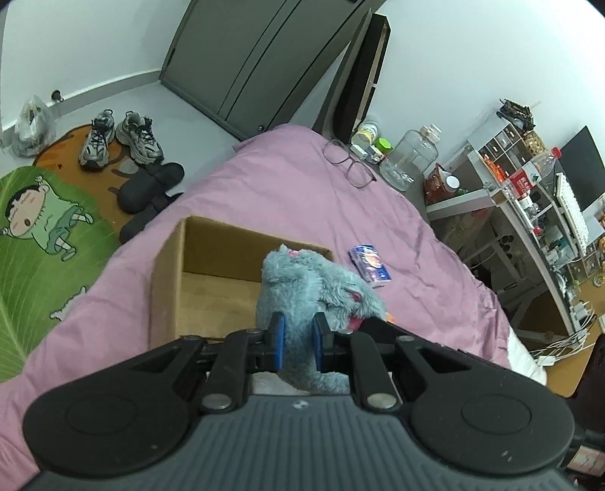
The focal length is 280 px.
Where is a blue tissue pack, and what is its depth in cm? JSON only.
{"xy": [364, 256], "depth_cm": 44.5}
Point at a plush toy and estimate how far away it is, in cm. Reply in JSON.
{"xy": [303, 283], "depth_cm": 15.3}
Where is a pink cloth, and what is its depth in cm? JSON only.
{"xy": [278, 186], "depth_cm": 44.5}
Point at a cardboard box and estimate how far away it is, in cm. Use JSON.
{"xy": [208, 266], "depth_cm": 28.1}
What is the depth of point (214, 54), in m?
1.03
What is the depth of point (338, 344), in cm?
10.5
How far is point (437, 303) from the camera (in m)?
0.52
